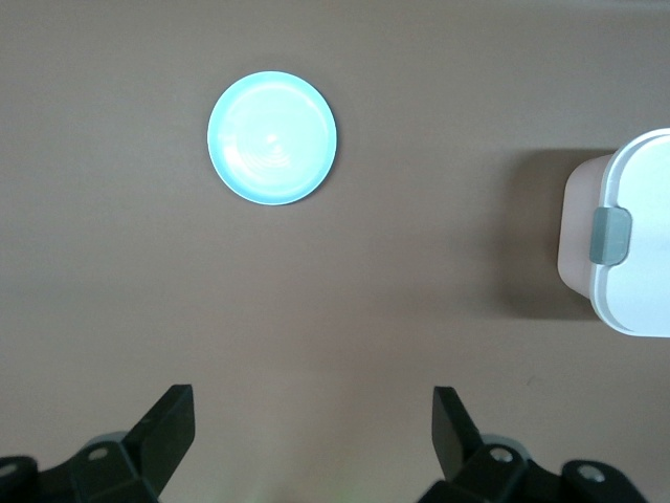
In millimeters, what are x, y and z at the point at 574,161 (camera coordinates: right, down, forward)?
(346, -138, 591)

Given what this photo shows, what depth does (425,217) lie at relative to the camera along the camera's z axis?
1.994 ft

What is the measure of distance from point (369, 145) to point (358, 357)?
0.328 metres

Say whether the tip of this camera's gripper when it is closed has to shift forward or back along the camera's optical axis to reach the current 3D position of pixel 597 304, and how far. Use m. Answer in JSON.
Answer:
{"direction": "forward", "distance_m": 0.310}

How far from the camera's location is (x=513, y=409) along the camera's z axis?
65.4cm

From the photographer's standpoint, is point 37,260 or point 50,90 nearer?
point 50,90

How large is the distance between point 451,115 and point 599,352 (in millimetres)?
437

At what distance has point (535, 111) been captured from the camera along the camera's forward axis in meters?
0.580

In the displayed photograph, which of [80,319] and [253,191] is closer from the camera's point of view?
[253,191]

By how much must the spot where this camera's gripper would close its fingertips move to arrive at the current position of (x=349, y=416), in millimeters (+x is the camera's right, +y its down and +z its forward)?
(28, 200, 497)

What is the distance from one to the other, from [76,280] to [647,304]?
0.788 meters

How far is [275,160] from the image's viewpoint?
59.2 cm

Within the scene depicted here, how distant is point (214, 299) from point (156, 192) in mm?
183

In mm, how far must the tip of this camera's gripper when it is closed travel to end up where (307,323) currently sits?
476

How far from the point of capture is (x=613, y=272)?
458 millimetres

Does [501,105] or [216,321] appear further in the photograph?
[216,321]

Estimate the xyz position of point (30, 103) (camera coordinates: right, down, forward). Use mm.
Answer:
(-452, -224, 592)

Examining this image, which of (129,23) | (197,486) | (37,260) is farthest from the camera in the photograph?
(197,486)

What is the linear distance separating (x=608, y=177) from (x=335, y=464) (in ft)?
1.901

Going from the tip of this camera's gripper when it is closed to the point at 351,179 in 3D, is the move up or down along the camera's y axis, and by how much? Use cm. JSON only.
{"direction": "up", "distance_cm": 17.5}

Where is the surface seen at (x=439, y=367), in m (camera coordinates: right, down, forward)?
(0.160, 0.177, 0.645)

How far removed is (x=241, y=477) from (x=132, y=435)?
660 mm

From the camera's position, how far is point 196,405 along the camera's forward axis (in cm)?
66.3

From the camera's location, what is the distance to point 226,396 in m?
0.659

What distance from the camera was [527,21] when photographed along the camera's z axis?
561mm

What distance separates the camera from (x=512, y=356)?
2.098ft

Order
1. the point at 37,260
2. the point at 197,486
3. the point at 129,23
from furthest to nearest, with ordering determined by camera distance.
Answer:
1. the point at 197,486
2. the point at 37,260
3. the point at 129,23
